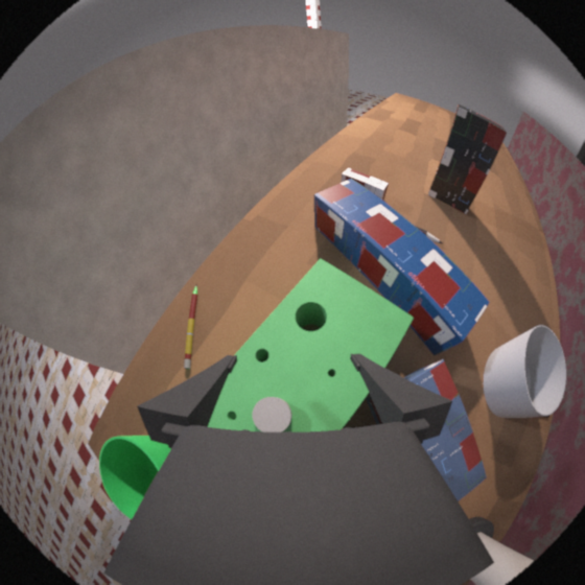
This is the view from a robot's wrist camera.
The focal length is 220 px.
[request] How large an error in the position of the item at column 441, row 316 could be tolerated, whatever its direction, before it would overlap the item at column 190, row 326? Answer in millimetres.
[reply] 192 mm.
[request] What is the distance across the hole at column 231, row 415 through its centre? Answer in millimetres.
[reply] 8 mm.
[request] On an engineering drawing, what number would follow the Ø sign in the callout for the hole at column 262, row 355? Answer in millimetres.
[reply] 12 mm.
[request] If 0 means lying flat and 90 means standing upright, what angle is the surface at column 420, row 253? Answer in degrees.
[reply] 0 deg.
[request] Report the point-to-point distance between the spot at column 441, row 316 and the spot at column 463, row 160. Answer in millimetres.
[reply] 293 mm.
